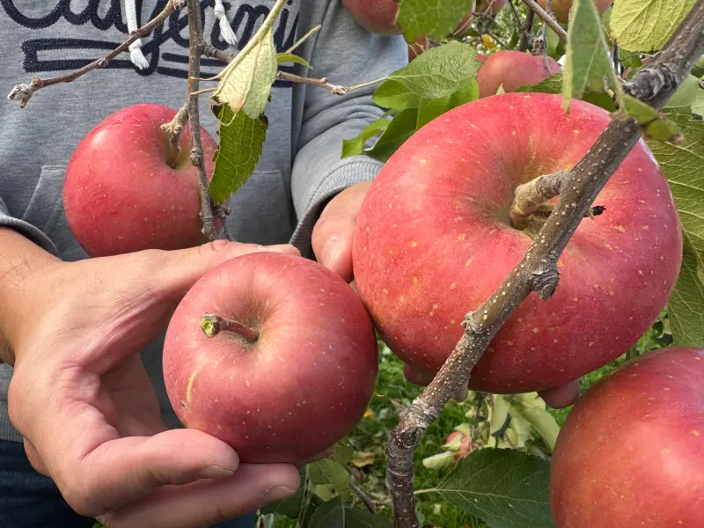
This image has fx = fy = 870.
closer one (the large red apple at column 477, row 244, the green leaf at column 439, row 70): The large red apple
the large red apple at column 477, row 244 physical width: 12 centimetres
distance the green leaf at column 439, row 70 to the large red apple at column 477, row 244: 9 centimetres
